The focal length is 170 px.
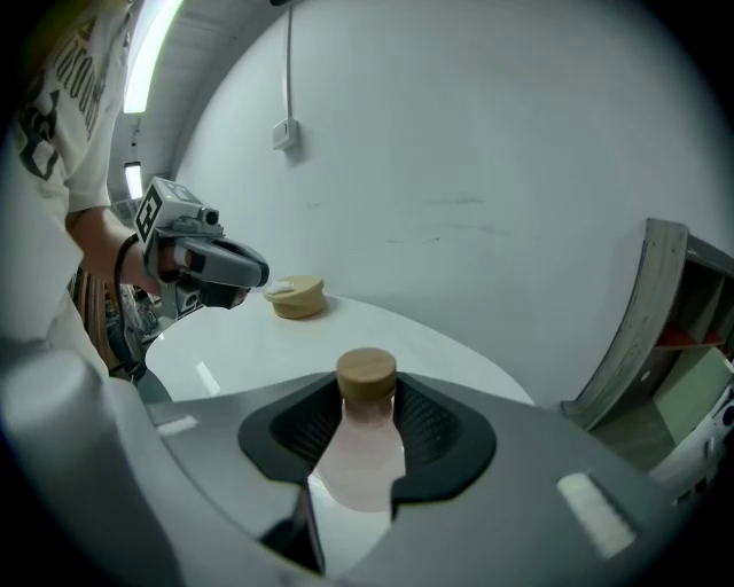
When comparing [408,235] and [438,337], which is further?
[408,235]

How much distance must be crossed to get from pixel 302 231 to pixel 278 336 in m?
0.38

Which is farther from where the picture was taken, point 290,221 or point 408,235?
point 290,221

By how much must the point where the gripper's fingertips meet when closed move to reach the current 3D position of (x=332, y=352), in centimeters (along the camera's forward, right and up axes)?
(23.5, -6.8, -7.8)

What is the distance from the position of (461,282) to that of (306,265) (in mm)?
537

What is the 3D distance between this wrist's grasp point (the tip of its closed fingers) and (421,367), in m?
0.21

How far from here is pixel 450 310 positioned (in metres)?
0.46

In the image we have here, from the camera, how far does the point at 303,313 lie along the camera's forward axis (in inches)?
19.01

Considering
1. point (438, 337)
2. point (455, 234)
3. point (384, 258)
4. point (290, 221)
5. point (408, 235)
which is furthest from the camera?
point (290, 221)

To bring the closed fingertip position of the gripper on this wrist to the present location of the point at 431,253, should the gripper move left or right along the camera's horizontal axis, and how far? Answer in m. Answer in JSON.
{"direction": "right", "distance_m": 0.170}

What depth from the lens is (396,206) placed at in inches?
16.46

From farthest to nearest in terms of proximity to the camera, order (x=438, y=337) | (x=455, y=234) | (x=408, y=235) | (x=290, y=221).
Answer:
1. (x=290, y=221)
2. (x=408, y=235)
3. (x=455, y=234)
4. (x=438, y=337)

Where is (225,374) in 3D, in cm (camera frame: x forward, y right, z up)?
(29.5, -31.5, -18.8)

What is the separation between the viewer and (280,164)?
1.718 ft

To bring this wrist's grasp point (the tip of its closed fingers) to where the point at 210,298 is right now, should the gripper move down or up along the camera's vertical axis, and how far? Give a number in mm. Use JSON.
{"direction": "up", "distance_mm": 40}

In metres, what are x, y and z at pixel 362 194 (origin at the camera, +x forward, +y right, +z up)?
(0.443, -0.014, 0.261)

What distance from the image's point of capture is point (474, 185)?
31.7 cm

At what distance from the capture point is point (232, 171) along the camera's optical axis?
0.68m

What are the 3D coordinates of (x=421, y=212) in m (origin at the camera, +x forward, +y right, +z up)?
(0.396, 0.131, 0.188)

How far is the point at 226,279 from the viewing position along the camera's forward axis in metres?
0.14

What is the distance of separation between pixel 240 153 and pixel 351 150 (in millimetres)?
684

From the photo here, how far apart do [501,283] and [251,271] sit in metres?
0.49

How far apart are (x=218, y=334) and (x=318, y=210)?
1.703ft

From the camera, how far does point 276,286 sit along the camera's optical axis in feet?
1.56

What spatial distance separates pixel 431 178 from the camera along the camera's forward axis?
1.156ft

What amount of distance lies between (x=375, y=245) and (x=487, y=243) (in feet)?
0.96

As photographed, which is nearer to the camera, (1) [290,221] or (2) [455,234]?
(2) [455,234]
